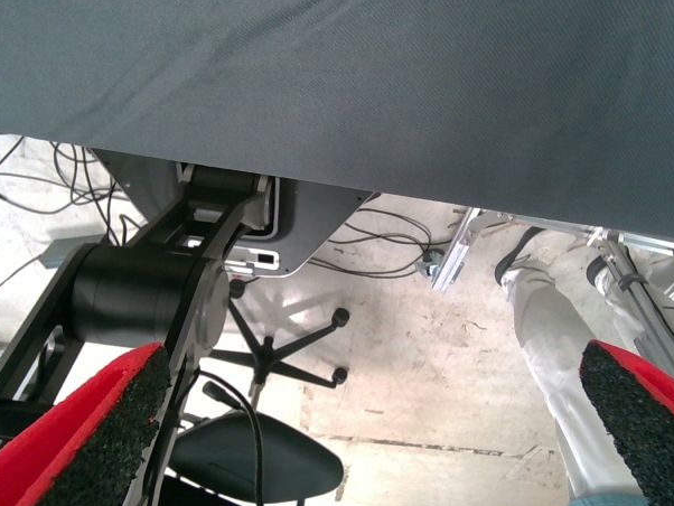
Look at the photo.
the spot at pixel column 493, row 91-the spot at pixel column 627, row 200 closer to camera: spot at pixel column 493, row 91
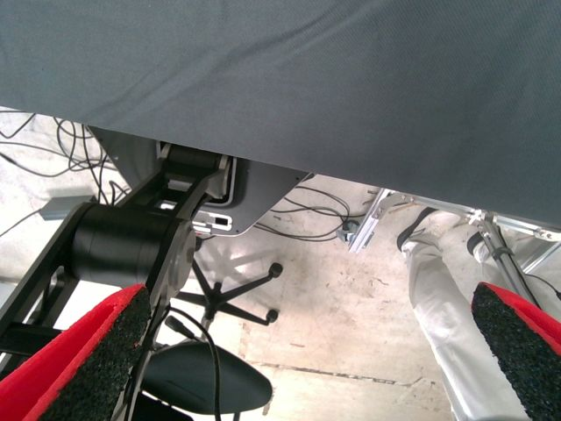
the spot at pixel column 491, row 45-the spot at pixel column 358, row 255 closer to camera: spot at pixel column 491, row 45
